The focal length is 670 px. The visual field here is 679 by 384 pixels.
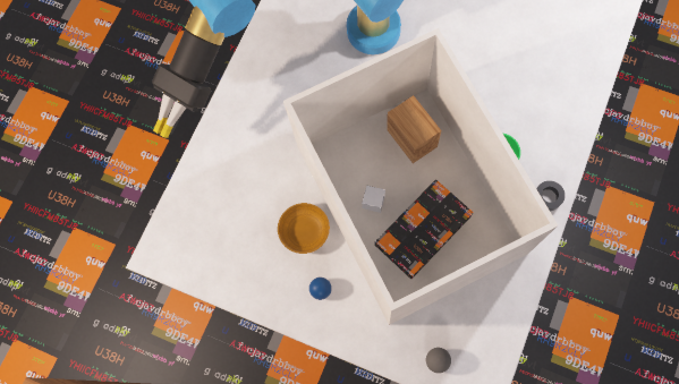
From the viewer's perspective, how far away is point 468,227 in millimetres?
1288

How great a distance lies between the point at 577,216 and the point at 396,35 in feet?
2.966

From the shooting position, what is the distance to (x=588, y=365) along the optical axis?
182.7cm

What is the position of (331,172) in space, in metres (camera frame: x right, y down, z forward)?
(-0.015, -0.038, 1.336)

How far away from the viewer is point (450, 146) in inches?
52.69

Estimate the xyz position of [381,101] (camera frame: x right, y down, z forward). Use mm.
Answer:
(83, -178, 1323)

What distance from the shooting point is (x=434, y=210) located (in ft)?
4.149

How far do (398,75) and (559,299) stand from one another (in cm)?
97.1

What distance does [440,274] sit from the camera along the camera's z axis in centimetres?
126.4

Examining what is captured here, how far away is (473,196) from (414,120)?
19.2 cm

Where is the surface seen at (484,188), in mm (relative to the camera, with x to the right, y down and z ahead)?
(285, -7, 1309)

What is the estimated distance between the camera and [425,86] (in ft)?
4.463

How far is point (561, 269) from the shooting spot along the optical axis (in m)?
1.909

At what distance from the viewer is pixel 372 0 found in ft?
4.043

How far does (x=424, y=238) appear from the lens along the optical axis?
49.20 inches
